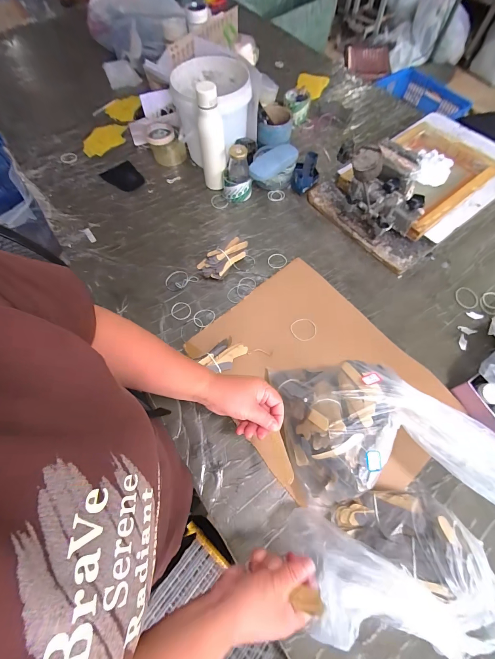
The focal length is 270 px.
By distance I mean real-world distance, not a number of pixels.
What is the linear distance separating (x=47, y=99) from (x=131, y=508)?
4.724 ft

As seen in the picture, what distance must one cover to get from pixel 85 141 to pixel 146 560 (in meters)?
1.151

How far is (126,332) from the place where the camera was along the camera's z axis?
0.374m

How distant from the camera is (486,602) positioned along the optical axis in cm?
30.2

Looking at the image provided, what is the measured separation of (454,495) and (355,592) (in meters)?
0.273

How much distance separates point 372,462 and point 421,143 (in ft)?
3.015

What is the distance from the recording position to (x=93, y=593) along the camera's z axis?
0.188m

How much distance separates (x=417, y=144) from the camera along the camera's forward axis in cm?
81.5

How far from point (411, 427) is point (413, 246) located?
1.619ft

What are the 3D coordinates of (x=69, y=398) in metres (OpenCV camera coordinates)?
(-0.141, 0.055, 0.216)

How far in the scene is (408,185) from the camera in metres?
0.659

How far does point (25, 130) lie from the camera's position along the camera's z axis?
942mm

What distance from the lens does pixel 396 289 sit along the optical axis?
25.91 inches

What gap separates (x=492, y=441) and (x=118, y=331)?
1.705 ft

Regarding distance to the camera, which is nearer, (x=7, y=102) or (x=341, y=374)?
(x=341, y=374)

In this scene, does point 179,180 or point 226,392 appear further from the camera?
point 179,180

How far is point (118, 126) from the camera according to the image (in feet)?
3.025

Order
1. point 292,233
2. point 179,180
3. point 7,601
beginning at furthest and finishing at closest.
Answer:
point 179,180, point 292,233, point 7,601

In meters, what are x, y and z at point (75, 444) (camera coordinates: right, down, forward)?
(-0.131, 0.088, 0.208)

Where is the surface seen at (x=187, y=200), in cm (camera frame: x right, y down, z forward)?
(-17.6, -37.6, 79.6)

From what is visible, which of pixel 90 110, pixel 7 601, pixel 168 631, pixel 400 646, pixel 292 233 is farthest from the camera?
pixel 90 110

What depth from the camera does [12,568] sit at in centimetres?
15.7

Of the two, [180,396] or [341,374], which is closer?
[180,396]
